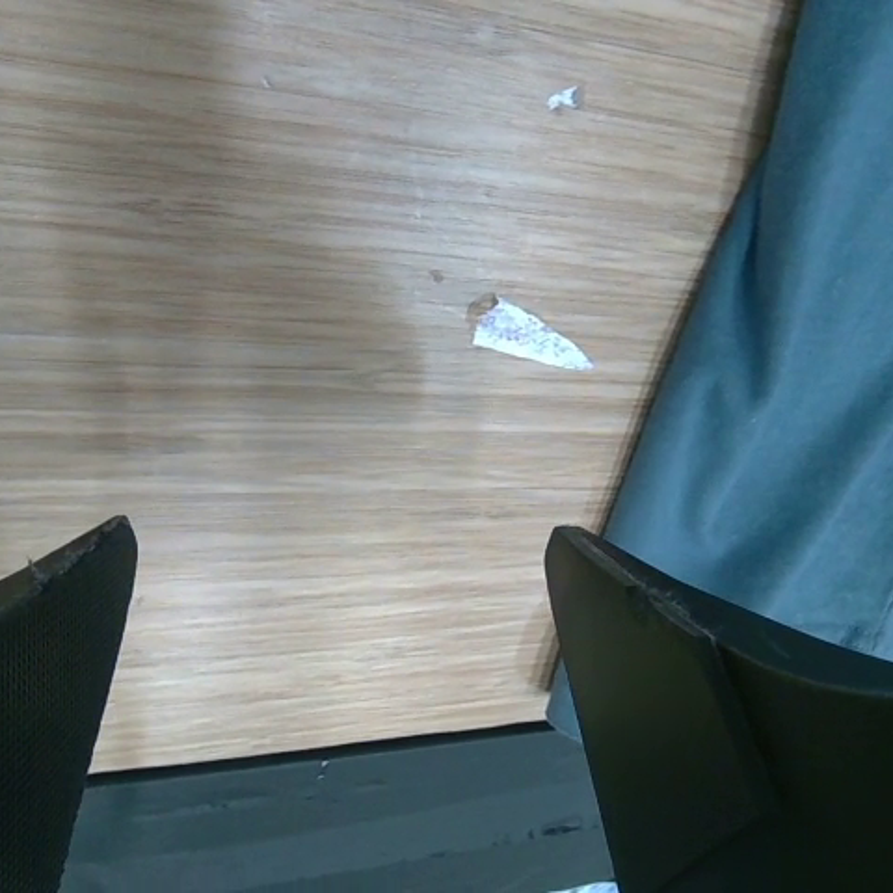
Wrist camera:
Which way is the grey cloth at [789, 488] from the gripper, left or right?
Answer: right
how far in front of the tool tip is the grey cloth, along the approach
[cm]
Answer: 4.8 centimetres
